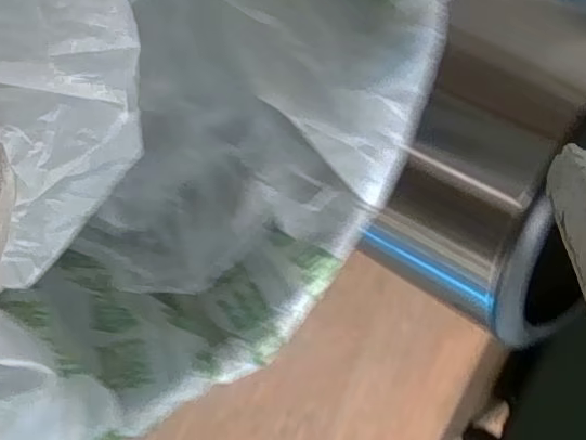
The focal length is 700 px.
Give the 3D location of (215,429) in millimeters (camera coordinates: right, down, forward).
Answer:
(-99, 261, 876)

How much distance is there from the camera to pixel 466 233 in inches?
16.40

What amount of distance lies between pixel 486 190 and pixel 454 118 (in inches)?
1.94

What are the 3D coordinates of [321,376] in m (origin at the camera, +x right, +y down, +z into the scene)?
(0.038, 0.220, 1.005)

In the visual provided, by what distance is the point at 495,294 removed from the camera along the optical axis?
1.347 feet

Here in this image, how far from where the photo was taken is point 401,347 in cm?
114.7

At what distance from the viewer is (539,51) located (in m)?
0.404

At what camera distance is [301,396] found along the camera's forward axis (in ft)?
3.250

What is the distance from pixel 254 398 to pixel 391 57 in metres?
0.718

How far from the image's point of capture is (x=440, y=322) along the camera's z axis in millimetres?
1214

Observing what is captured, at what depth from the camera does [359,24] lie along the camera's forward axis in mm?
255

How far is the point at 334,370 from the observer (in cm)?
102.4

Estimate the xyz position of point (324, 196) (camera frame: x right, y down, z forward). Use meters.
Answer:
(0.011, -0.009, 0.259)

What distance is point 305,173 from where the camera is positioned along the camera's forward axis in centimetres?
26.1
